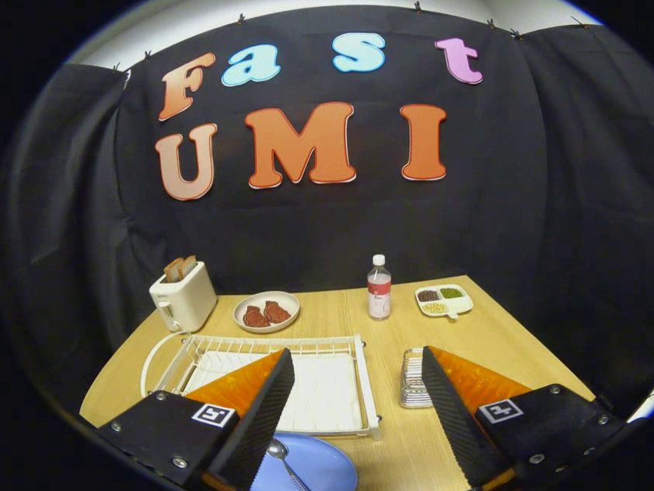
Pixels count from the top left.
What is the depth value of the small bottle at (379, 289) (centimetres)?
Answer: 57.2 cm.
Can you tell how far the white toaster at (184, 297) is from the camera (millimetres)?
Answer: 567 mm.
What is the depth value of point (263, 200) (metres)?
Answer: 0.805 m.
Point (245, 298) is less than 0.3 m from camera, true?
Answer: No.
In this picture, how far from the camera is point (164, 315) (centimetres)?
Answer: 55.1 cm.
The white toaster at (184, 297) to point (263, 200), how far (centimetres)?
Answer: 42.6 cm.
